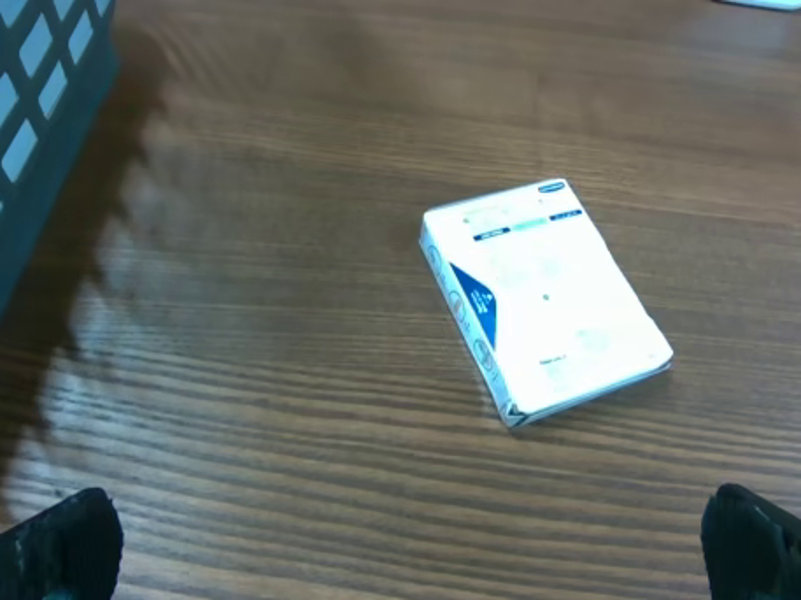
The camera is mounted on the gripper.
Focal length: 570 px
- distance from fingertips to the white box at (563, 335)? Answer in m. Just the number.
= 0.169
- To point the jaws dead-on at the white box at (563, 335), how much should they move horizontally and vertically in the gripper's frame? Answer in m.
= 0.065 right / 0.045 down
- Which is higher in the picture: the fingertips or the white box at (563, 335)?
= the white box at (563, 335)
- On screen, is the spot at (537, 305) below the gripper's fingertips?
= no
